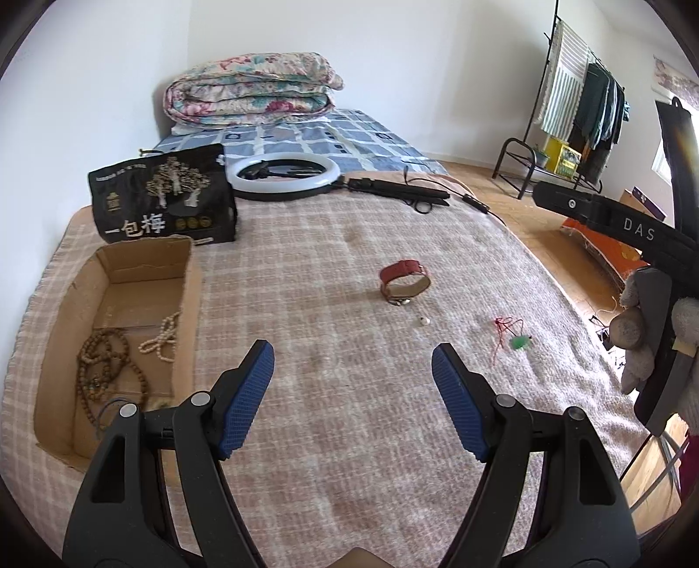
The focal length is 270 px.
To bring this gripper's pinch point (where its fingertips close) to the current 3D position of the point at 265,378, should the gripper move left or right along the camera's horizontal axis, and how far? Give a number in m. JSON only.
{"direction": "left", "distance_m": 0.034}

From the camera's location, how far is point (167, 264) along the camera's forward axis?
0.280 m

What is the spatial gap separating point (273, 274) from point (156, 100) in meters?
1.039

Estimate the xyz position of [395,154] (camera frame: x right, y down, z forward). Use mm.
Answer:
(148, -396, 814)

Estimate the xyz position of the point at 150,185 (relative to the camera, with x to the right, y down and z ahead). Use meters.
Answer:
(-0.273, -0.123, 0.279)

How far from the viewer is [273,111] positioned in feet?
3.026

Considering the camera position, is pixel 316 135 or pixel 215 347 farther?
pixel 316 135

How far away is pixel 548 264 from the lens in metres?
1.045

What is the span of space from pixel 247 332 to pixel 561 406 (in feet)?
1.246

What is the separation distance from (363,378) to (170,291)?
251mm

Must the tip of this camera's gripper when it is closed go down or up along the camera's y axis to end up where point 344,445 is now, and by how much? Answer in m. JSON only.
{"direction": "down", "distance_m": 0.110}

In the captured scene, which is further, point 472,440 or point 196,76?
point 196,76

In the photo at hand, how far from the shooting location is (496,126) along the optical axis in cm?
168.9

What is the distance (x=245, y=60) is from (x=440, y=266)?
104.2cm

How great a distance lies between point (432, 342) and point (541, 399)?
0.159 meters

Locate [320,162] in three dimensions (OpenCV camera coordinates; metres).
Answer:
(-0.072, -0.266, 0.595)

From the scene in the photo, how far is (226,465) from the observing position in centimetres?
16.5

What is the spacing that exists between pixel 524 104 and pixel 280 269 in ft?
7.933

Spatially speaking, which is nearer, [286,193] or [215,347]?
[215,347]

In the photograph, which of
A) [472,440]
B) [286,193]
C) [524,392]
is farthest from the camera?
[286,193]

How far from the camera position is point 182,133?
82.7 cm

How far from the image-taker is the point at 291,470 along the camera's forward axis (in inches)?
6.81

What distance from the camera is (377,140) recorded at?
92.5 centimetres

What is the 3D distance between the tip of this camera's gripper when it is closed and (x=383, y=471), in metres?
0.143

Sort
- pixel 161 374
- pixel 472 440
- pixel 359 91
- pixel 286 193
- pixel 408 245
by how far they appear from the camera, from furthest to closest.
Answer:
1. pixel 359 91
2. pixel 286 193
3. pixel 408 245
4. pixel 161 374
5. pixel 472 440

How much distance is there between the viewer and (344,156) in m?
0.728

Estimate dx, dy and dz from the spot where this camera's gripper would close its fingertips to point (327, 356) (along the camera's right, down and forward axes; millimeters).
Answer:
(-23, 46, 128)
